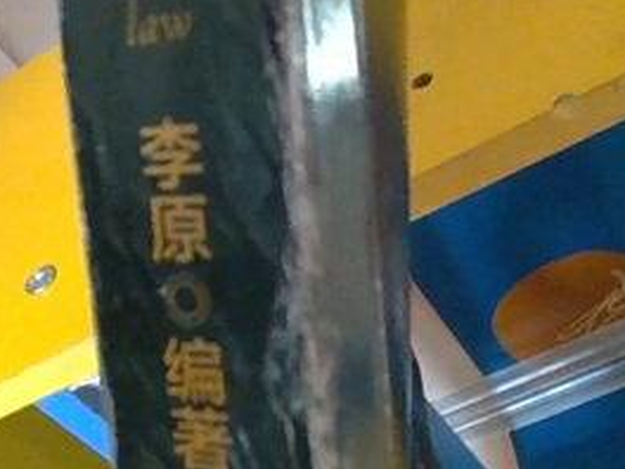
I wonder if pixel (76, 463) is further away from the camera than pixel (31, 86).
Yep
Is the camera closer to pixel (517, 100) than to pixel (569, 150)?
Yep
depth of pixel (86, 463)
47.7 cm
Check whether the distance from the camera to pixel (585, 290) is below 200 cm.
Yep
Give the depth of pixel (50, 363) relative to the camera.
25.8 cm
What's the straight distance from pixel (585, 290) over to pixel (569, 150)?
15.6 cm
